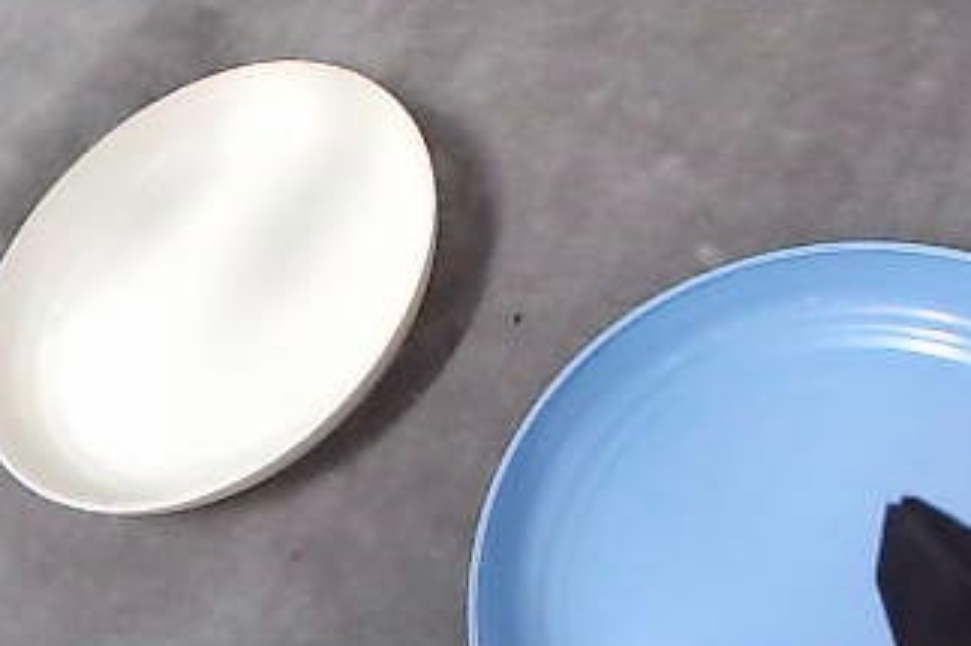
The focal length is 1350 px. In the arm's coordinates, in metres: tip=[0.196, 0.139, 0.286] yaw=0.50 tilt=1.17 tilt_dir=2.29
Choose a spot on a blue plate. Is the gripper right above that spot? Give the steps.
Blue plate: pixel (750, 557)
Spot straight below the gripper: below the picture
Offset right in the picture ≈ -0.012 m
Offset up in the picture ≈ 0.125 m
Picture right, in the arm's axes = (cos(yaw), sin(yaw)) = (cos(0.50), sin(0.50)) = (0.878, 0.479)
Picture up, in the arm's axes = (-sin(yaw), cos(yaw)) = (-0.479, 0.878)
Move = offset right × picture right + offset up × picture up = -0.012 × (0.878, 0.479) + 0.125 × (-0.479, 0.878) = (-0.070, 0.104) m
Goal = tip + move = (0.196, 0.139) + (-0.070, 0.104) = (0.126, 0.243) m
Length of the move = √((-0.070)² + 0.104²) = 0.125 m
Lined up (within 0.02 m)? 0.125 ≥ 0.02, so no
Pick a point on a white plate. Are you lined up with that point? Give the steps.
White plate: pixel (211, 280)
Spot straight below the gripper: below the picture
Offset right in the picture ≈ -0.192 m
Offset up in the picture ≈ 0.279 m
Picture right, in the arm's axes = (cos(yaw), sin(yaw)) = (cos(0.50), sin(0.50)) = (0.878, 0.479)
Picture up, in the arm's axes = (-sin(yaw), cos(yaw)) = (-0.479, 0.878)
Move = offset right × picture right + offset up × picture up = -0.192 × (0.878, 0.479) + 0.279 × (-0.479, 0.878) = (-0.302, 0.153) m
Goal = tip + move = (0.196, 0.139) + (-0.302, 0.153) = (-0.106, 0.292) m
Length of the move = √((-0.302)² + 0.153²) = 0.339 m
Lined up (within 0.02 m)? 0.339 ≥ 0.02, so no
